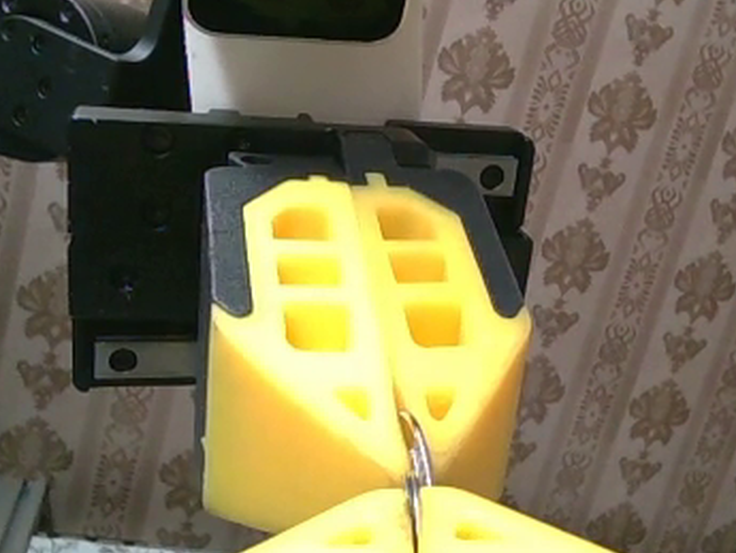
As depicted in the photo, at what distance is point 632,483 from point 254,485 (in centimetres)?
79.8

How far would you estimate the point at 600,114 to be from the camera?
71.5 centimetres

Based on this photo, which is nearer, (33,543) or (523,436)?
(33,543)

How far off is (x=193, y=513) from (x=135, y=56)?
0.590 metres

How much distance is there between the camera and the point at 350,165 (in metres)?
0.158

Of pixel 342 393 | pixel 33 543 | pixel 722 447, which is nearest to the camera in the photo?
pixel 342 393

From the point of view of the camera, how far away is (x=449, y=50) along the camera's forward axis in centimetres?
67.3

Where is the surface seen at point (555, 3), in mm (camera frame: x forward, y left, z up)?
(677, -157, 229)

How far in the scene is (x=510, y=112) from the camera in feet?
2.295

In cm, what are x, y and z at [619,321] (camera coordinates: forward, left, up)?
(78.4, -23.8, -4.2)

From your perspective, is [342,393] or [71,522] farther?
[71,522]

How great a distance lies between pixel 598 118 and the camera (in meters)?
0.716

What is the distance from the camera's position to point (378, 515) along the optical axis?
8.5cm

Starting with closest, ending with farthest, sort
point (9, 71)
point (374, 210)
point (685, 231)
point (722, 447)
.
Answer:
point (374, 210)
point (9, 71)
point (685, 231)
point (722, 447)

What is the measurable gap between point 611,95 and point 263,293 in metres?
0.647

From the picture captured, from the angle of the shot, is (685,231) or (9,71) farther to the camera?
(685,231)

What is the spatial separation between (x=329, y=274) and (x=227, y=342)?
0.024 m

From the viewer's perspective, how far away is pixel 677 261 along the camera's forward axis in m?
0.775

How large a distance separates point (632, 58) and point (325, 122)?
606 millimetres

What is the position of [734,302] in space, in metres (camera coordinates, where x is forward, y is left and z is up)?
(0.801, -0.359, -0.025)

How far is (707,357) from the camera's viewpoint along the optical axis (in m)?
0.815

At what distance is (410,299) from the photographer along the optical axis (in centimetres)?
13.3

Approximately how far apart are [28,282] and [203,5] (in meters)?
0.572
